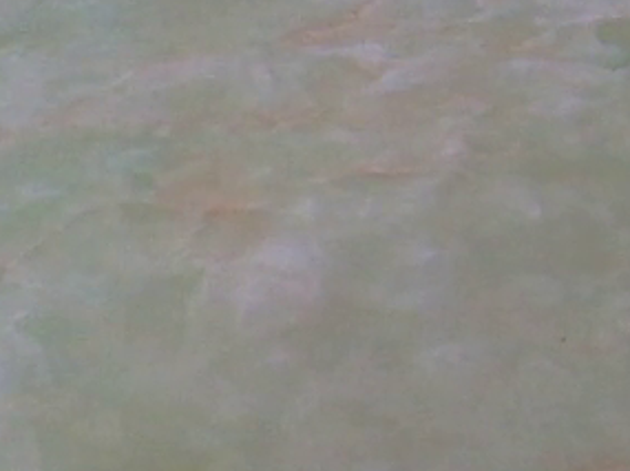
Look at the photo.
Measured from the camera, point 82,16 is 32.7 cm away.
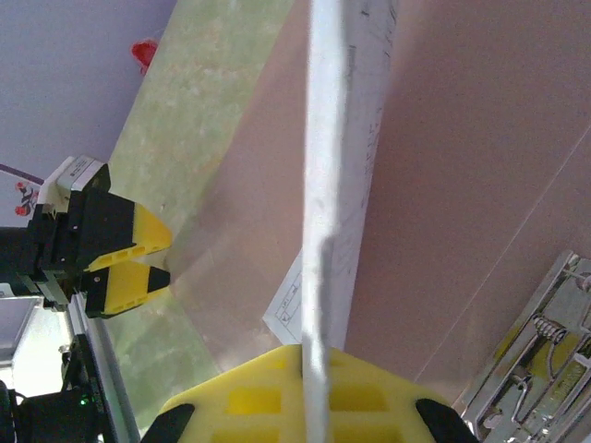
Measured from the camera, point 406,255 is 19.8 cm away.
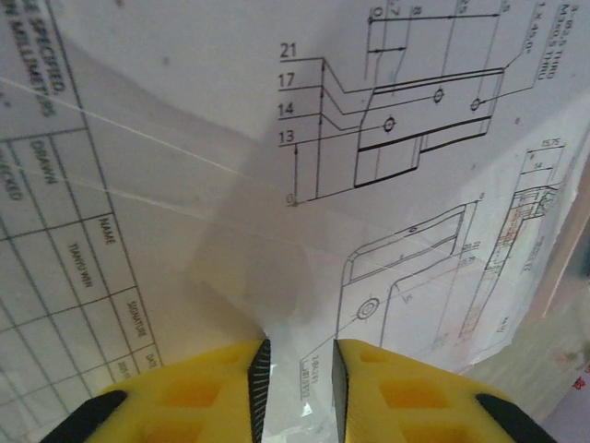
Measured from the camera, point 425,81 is 7.7 cm away.
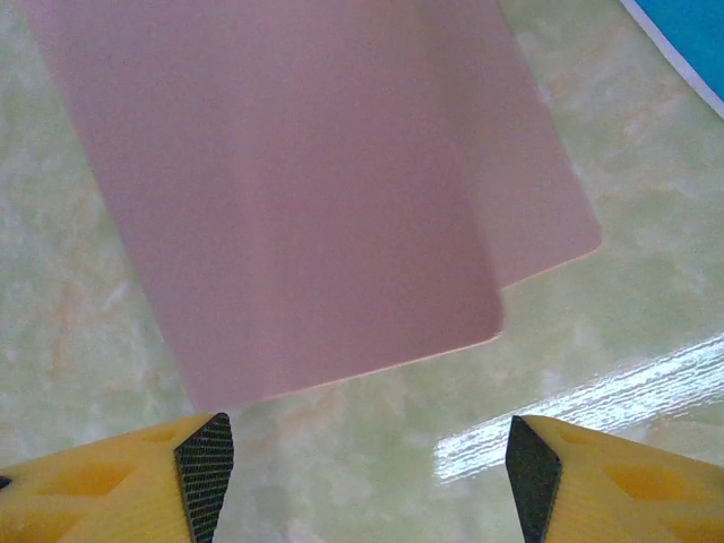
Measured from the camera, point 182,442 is 7.5 cm away.
